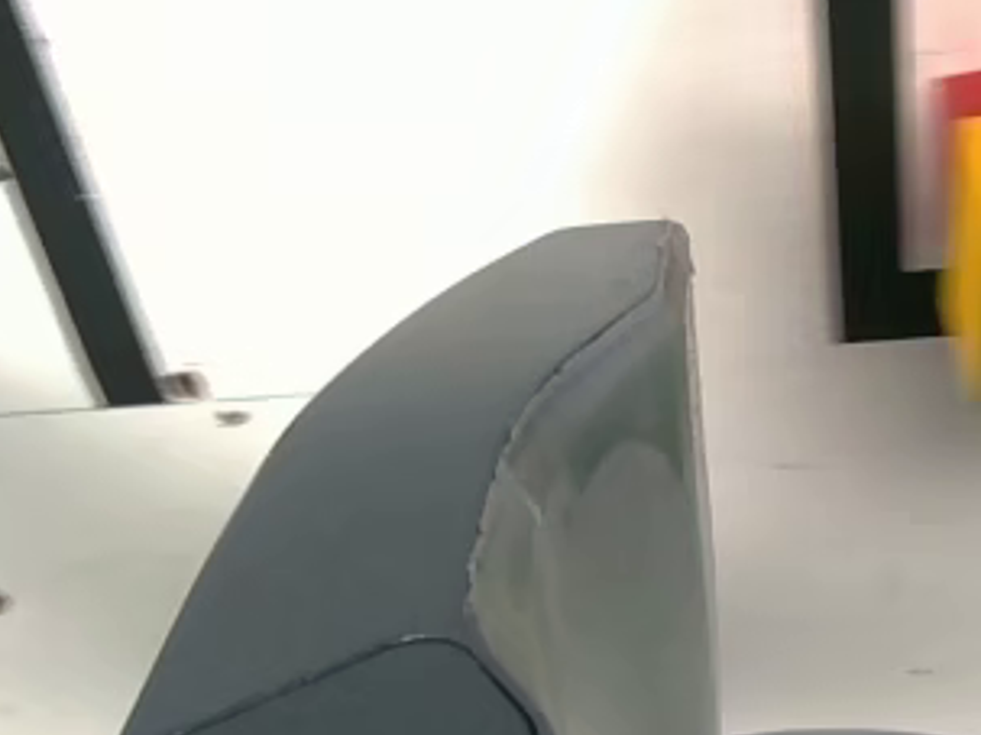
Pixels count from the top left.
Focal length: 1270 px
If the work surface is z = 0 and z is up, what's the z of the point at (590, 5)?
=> 0.0 cm
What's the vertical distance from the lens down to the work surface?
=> 26.7 cm
